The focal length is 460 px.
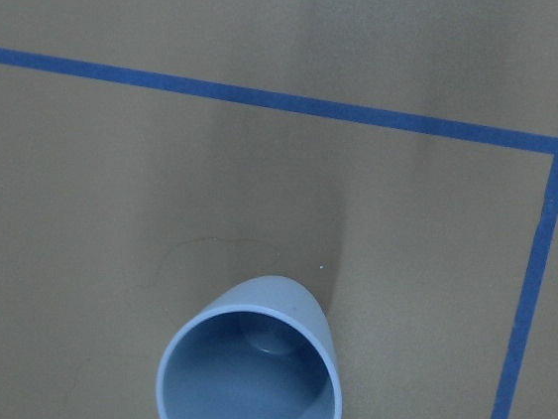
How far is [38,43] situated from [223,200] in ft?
0.526

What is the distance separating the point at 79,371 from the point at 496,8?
354mm

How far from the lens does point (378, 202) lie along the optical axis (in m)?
0.284

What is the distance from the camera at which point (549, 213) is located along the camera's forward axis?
273 mm

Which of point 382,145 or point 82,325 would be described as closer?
point 382,145

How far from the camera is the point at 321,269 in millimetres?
292

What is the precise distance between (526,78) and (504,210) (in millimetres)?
78

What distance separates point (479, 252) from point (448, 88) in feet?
0.329

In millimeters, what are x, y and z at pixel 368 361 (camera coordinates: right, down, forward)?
(57, 97, 295)

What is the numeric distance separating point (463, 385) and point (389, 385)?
0.046m

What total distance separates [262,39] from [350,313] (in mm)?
180

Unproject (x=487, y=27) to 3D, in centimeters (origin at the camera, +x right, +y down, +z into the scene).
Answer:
(12.1, -10.6, 26.6)

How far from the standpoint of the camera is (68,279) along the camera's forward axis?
0.311 meters

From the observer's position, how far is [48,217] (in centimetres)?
30.8

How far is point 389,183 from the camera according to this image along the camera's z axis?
0.282 m

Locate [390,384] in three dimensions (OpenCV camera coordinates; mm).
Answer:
(72, 112, 295)

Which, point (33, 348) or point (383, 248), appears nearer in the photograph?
point (383, 248)

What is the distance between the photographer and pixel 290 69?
11.06 inches

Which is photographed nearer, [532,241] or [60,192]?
[532,241]

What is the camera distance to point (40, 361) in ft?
1.050

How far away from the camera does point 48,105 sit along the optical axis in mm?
300
